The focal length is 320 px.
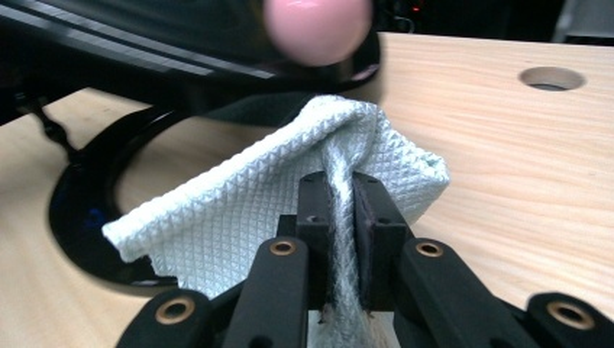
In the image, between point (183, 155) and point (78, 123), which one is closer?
point (183, 155)

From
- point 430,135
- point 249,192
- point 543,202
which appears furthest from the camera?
point 430,135

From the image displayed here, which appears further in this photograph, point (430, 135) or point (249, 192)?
point (430, 135)

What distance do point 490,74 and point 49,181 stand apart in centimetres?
43.6

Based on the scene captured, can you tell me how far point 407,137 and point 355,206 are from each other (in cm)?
18.6

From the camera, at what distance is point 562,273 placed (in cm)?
15.5

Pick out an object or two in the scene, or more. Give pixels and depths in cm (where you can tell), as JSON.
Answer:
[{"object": "pale blue waffle cloth", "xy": [254, 203], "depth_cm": 9.8}, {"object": "pink ball", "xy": [314, 29]}]

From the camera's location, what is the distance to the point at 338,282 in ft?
0.260

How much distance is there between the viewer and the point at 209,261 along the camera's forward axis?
0.334 feet

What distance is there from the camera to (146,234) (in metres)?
0.088

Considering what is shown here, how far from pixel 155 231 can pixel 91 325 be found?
0.441 feet

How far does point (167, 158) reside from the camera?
0.289 meters

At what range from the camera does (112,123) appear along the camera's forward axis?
0.331m

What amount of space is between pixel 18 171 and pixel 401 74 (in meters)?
0.408

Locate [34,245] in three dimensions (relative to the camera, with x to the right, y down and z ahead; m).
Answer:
(-0.201, 0.053, 0.231)

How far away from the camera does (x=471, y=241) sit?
0.177 metres

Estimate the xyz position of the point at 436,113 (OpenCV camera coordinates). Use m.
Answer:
(0.114, -0.053, 0.276)

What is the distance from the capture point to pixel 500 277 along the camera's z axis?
0.521 feet
